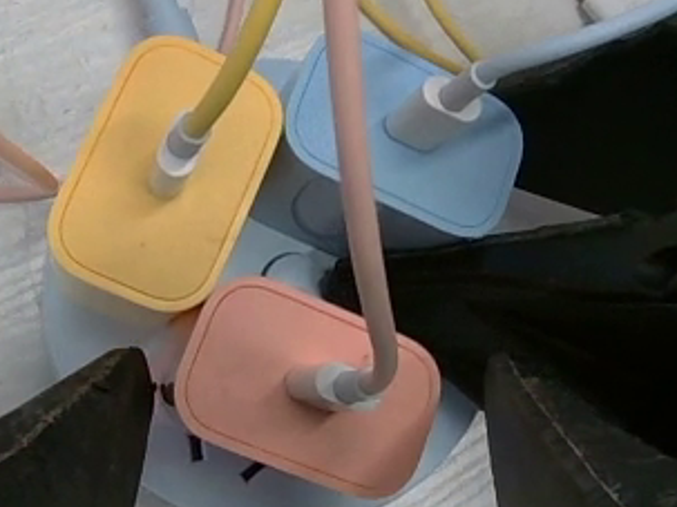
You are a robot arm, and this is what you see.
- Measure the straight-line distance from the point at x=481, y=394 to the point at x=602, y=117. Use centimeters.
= 6.2
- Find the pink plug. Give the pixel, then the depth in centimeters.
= x=304, y=385, 13.4 centimeters
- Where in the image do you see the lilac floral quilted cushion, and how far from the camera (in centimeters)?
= Not found
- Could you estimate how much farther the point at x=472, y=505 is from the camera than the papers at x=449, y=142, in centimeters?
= Can't see any papers
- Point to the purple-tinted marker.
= No purple-tinted marker in this image
